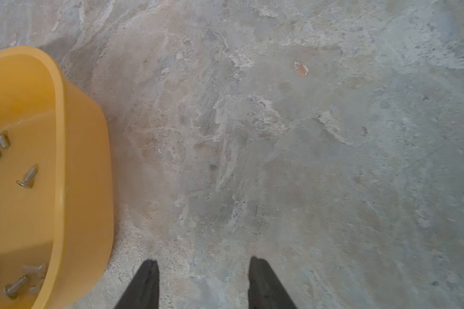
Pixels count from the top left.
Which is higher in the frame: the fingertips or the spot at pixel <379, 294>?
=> the fingertips
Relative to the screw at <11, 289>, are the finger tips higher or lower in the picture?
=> higher
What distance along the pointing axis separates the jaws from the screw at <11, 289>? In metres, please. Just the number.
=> 0.062
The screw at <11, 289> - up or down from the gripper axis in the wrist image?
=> down
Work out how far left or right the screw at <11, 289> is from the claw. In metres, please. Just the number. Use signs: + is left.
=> 0.142
